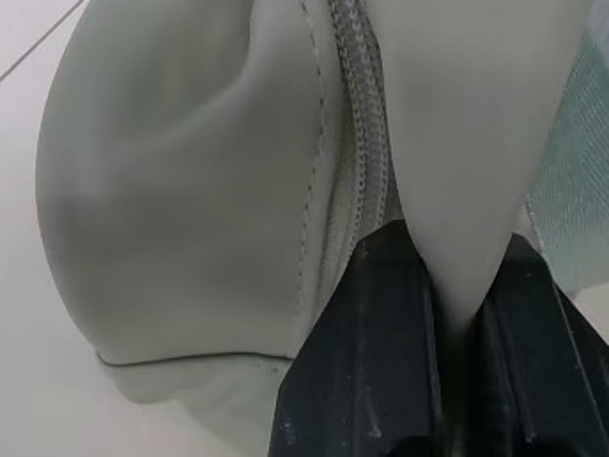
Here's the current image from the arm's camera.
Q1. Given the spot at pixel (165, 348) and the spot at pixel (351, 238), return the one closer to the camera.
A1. the spot at pixel (351, 238)

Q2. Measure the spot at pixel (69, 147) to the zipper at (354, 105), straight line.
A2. 4.7 centimetres

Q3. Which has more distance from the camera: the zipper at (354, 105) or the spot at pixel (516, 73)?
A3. the zipper at (354, 105)

